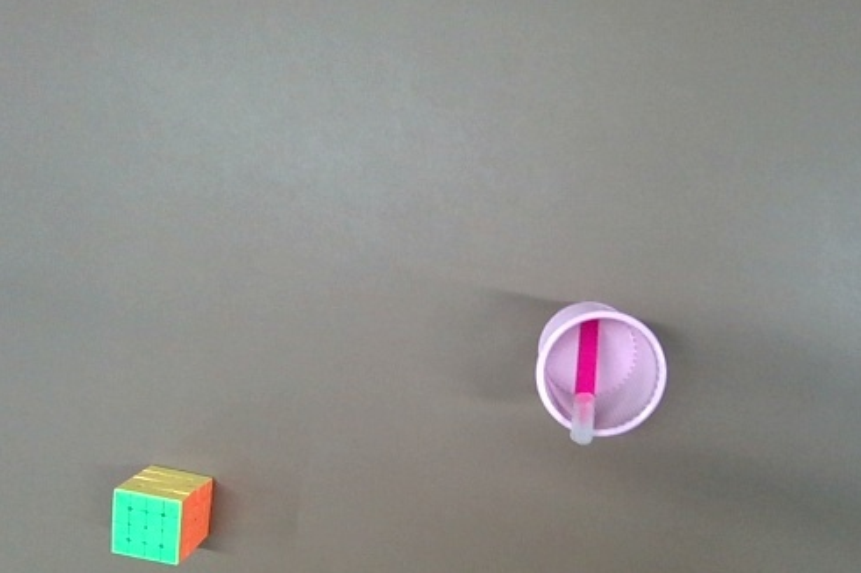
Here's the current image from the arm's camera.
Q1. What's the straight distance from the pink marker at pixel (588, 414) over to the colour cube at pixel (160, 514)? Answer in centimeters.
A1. roughly 36.5 cm

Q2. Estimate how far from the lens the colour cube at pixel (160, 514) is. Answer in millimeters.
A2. roughly 567 mm

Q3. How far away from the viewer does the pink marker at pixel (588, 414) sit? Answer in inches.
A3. roughly 19.1 in

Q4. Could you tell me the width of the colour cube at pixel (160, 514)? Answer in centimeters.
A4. roughly 8.0 cm

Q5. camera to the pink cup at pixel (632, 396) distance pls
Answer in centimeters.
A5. roughly 52.2 cm

